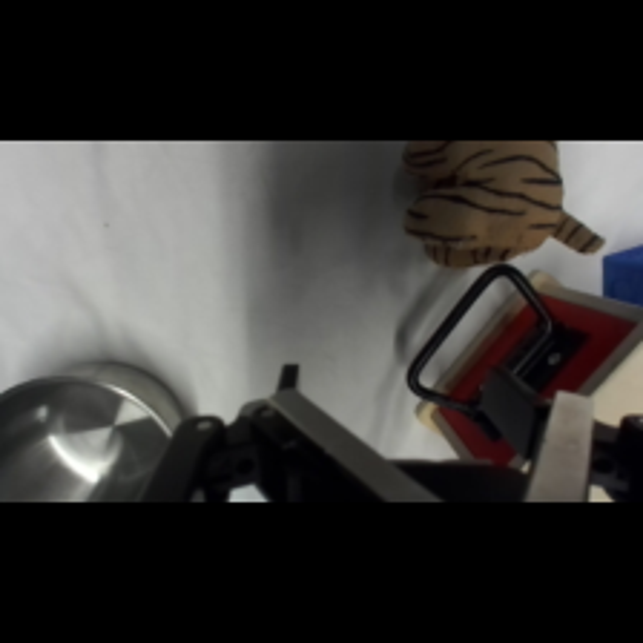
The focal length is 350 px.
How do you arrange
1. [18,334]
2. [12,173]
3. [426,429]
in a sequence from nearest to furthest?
[12,173] < [18,334] < [426,429]

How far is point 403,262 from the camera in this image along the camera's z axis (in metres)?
0.261

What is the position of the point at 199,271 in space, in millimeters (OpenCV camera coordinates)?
(-88, -39, 248)

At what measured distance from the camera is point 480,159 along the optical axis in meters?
0.189

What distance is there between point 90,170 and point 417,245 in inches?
8.95

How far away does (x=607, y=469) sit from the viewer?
10.2 centimetres

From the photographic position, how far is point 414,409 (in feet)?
0.980

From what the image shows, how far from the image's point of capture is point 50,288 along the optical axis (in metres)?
0.242

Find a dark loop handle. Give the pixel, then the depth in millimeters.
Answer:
[480,334], 283 millimeters

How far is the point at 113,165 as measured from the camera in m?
0.225

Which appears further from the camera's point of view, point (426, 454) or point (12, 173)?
point (426, 454)

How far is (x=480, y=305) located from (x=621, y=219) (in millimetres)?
124

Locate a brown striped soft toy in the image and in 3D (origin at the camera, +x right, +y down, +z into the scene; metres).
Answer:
[480, 202], at (0.087, -0.068, 0.191)

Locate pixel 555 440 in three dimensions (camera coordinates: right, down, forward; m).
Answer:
(0.057, 0.028, 0.086)

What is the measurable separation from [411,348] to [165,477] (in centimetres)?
23.0

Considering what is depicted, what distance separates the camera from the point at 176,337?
0.853ft

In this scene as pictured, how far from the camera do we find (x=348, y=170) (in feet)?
0.787

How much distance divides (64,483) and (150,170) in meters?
0.251

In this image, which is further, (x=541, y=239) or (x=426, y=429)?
(x=426, y=429)
